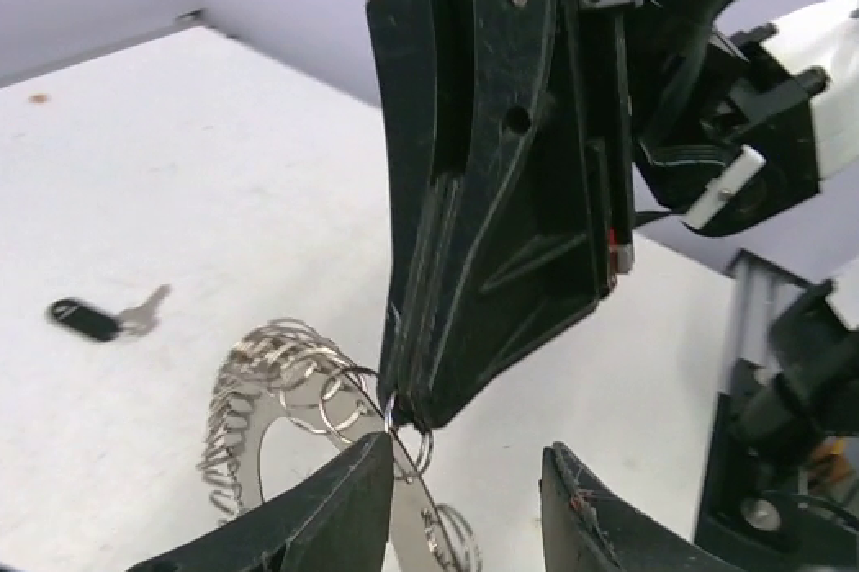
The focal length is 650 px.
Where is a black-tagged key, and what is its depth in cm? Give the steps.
Location: (69, 312)
Edges: (53, 304), (118, 334)
Span in pixels = sqrt((118 - 53)^2 + (334 - 304)^2) = 72 px
Physical span: about 4.9 cm
Depth = focal length * physical span / span in pixels = 650 * 4.9 / 72 = 44.2 cm
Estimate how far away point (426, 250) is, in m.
0.176
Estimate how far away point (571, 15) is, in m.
0.173
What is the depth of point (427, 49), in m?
0.178
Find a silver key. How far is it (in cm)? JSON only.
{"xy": [138, 321], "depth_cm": 44.6}
